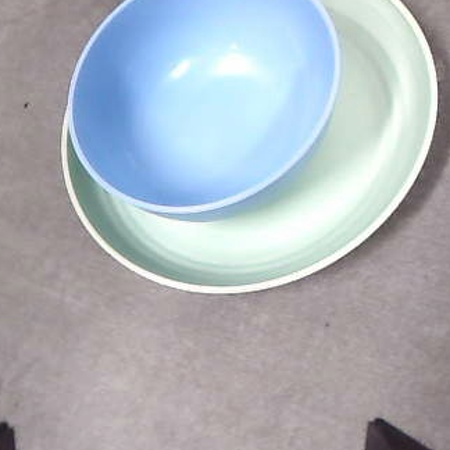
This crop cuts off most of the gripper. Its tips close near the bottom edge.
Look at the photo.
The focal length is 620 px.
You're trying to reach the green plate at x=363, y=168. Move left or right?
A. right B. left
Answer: A
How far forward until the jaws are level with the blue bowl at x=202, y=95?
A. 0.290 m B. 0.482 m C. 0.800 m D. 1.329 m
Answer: A
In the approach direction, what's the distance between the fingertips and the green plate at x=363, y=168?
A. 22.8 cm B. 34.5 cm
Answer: A
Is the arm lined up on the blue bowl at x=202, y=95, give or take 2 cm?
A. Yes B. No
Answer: B
